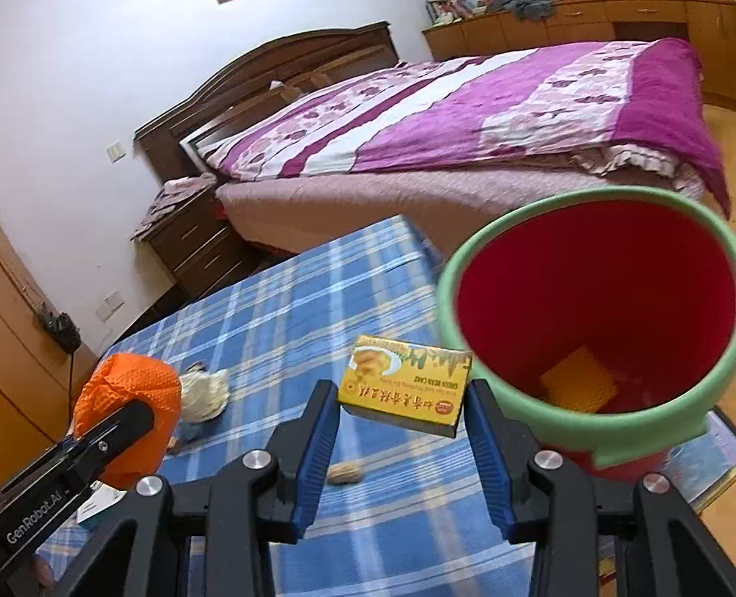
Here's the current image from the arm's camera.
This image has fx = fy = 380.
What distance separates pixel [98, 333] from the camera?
1.71 metres.
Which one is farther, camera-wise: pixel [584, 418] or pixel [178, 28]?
Pixel [178, 28].
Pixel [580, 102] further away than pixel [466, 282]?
Yes.
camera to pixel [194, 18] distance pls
1.62 metres.
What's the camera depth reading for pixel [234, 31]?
1.81 metres.
